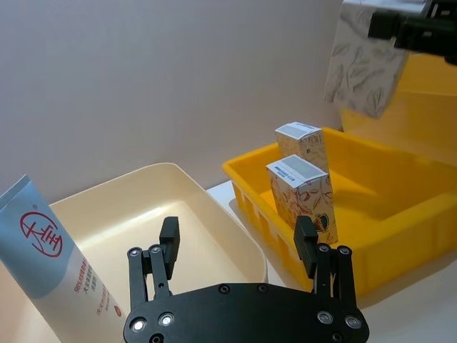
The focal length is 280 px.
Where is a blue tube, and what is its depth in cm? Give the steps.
Position in the image: (43, 250)
Edges: (24, 291), (81, 251)
Apparent span = √((81 − 24)² + (291 − 251)²) = 70 px
Physical span ≈ 5.2 cm
Distance from the camera = focal length × physical span ÷ apparent span = 280 × 5.2 ÷ 70 = 20.8 cm
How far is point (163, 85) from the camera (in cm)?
43.7
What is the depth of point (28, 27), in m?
0.36
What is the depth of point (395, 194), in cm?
33.2
